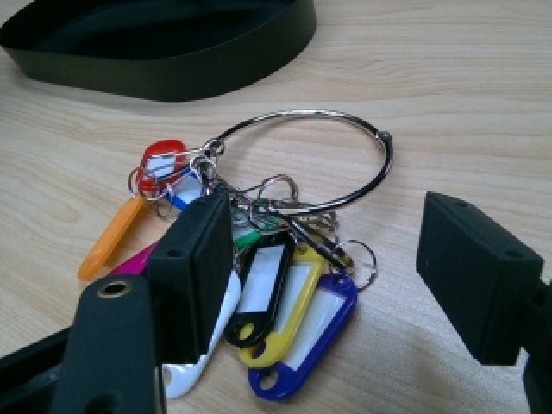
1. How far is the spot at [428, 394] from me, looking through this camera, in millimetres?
From the viewpoint of this photo, the spot at [428, 394] is 105 mm away.
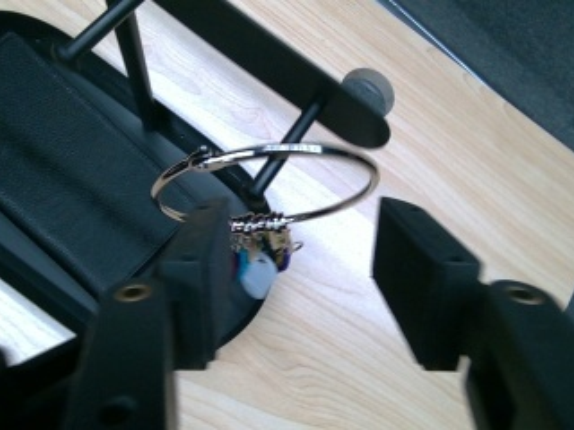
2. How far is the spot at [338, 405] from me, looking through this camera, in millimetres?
From the viewpoint of this photo, the spot at [338, 405] is 291 mm away.
